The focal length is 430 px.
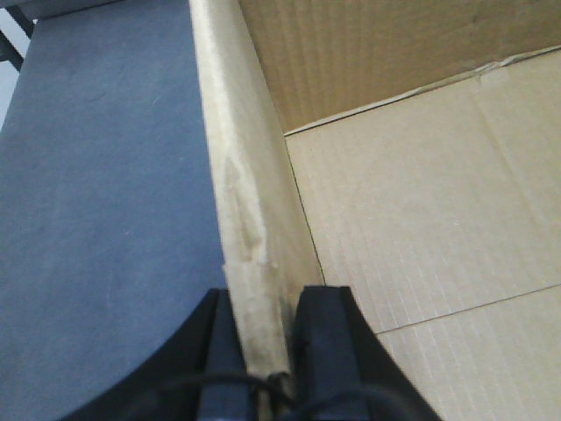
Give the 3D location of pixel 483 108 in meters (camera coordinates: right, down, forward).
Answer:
(0.153, -0.059, 0.314)

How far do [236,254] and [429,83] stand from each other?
0.274 meters

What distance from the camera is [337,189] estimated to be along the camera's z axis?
306 millimetres

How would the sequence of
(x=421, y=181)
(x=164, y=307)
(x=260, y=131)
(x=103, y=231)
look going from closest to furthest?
(x=260, y=131) → (x=421, y=181) → (x=164, y=307) → (x=103, y=231)

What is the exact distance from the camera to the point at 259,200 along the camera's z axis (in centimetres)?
10.3

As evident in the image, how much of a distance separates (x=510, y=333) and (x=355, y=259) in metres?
0.098

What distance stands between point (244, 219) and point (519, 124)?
0.279m

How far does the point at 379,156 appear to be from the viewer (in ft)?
1.020

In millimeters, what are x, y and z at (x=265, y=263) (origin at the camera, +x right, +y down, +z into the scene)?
(-1, 16, 93)

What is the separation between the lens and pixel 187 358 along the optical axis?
7.9cm

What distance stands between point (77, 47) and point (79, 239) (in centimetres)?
43.6

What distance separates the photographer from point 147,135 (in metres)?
0.659

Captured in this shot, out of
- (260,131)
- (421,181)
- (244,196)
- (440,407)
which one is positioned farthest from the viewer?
(421,181)

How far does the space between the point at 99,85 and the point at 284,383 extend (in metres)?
0.762

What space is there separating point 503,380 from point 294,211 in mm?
155

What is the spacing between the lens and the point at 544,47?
315 mm

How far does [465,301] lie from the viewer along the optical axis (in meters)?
0.268

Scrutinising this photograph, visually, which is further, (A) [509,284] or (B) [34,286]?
(B) [34,286]

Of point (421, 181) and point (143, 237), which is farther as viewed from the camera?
point (143, 237)

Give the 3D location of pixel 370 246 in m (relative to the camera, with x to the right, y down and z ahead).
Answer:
(0.066, 0.037, 0.287)

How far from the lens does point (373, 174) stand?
306 millimetres

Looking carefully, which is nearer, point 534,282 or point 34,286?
point 534,282

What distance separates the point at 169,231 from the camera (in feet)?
1.819
